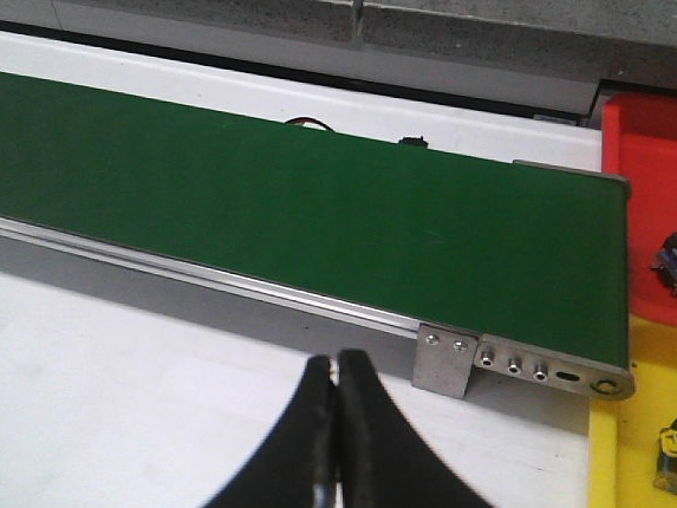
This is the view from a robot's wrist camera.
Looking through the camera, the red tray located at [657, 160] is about 0.509 meters away.
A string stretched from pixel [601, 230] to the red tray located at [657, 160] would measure 0.194 meters.
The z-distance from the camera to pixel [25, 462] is 0.352 meters.
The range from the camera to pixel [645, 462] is 0.340 meters.
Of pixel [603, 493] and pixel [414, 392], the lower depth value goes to pixel [603, 493].
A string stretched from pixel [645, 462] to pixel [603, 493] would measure 0.052 meters.
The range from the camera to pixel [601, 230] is 0.365 meters.
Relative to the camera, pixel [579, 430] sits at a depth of 0.356 meters.
